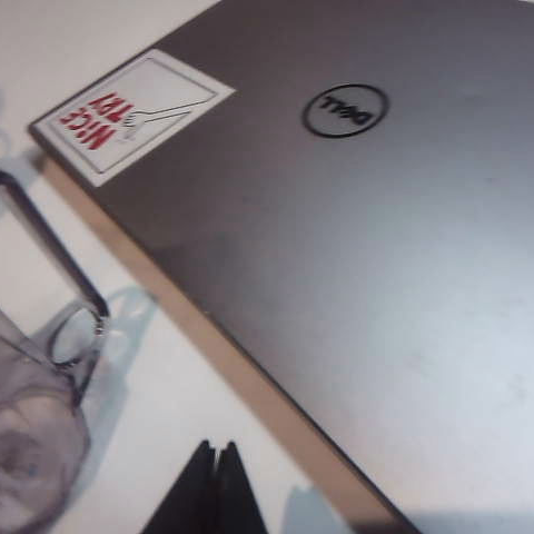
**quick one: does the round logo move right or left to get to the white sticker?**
left

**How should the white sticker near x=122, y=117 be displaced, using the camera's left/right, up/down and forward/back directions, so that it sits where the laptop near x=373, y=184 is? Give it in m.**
0.124 right, 0.051 down, 0.081 back

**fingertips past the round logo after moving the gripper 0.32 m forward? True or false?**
True

